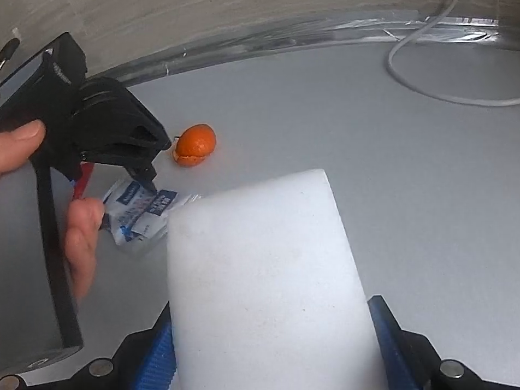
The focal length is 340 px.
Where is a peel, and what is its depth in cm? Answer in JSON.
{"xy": [195, 142], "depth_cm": 28.1}
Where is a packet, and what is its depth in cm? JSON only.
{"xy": [139, 219], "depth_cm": 25.5}
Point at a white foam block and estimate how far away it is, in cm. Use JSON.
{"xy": [276, 328], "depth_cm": 9.9}
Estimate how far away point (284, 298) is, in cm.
10.2
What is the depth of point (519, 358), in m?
0.132
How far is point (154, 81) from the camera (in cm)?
45.1
